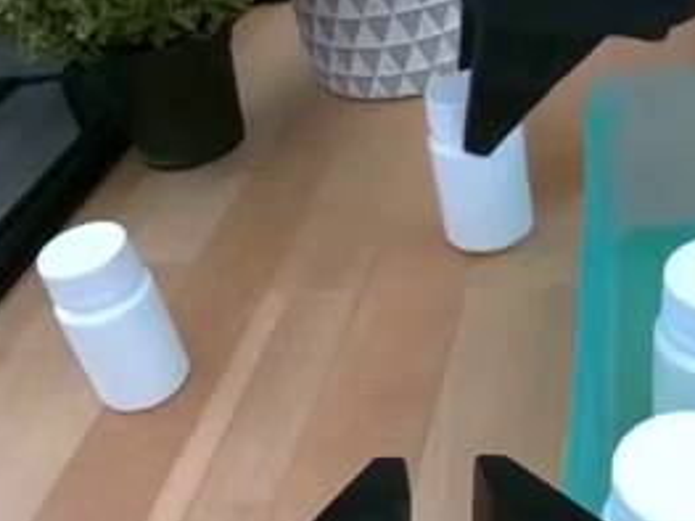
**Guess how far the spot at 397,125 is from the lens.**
around 50.8 cm

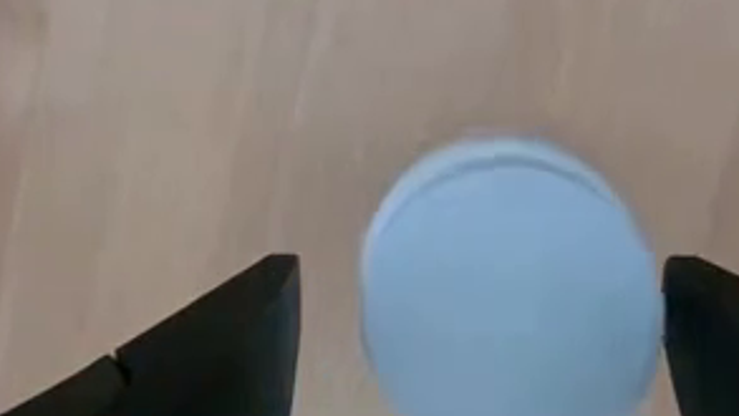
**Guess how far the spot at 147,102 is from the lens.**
around 17.5 cm

